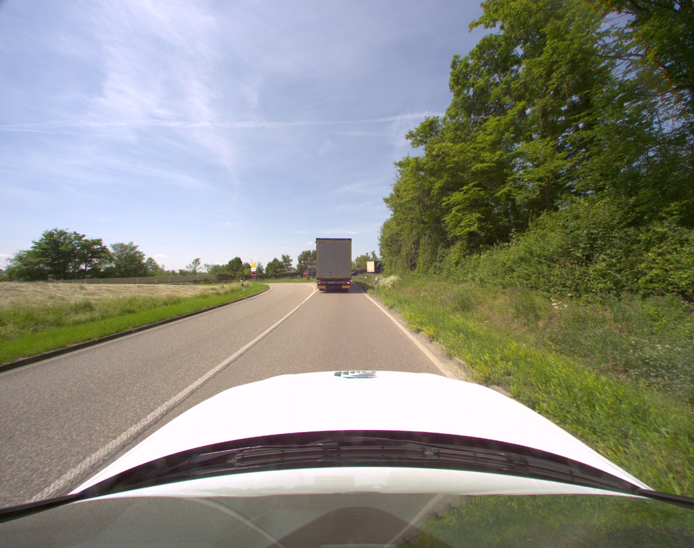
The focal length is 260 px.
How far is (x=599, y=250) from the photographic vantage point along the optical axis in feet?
19.6

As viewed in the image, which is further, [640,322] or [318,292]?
[318,292]

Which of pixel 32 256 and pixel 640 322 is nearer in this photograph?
pixel 640 322

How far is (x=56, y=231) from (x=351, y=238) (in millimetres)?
57769

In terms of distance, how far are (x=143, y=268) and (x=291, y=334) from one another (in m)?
65.4

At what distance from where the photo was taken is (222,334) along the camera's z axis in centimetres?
663

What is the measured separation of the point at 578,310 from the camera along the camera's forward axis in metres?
5.38

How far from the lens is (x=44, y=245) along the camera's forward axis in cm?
4464

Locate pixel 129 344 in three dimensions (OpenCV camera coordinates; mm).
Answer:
(-5133, 1643, 5994)

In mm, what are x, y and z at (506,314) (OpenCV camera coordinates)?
(4401, 1190, 7381)

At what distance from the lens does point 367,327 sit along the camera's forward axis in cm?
714

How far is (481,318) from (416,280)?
11.5 metres

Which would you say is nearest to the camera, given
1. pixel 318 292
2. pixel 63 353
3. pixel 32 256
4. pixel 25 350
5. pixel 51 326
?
pixel 25 350

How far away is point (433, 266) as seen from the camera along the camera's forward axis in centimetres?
1711

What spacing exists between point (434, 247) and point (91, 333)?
54.4ft

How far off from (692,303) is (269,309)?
11.2 m

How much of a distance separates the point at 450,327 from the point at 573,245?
402 centimetres

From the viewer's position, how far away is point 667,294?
4596 millimetres

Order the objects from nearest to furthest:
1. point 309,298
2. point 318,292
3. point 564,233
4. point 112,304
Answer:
1. point 564,233
2. point 112,304
3. point 309,298
4. point 318,292

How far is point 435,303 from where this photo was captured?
11.2 metres

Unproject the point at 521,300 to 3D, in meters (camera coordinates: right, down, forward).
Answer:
(4.61, 0.75, 7.03)

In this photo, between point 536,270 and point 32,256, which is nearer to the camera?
point 536,270

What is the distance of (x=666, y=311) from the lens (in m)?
3.97
